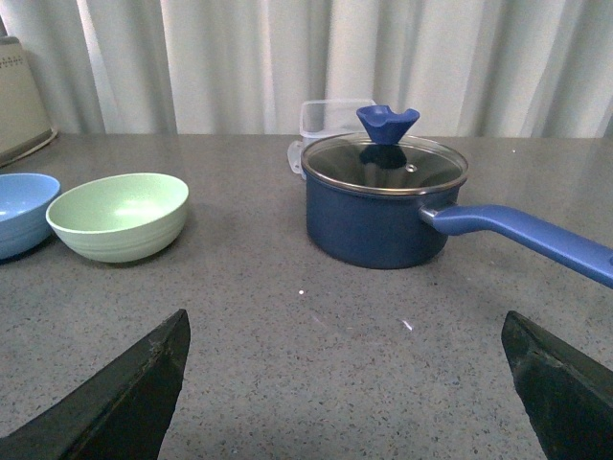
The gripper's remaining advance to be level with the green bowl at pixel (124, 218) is 32 centimetres.
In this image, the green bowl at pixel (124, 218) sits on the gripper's left.
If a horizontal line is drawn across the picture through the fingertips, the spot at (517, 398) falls below it.
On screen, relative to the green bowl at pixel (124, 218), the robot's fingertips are lower.
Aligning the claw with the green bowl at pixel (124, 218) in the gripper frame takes 22 centimetres to the left and 14 centimetres down.
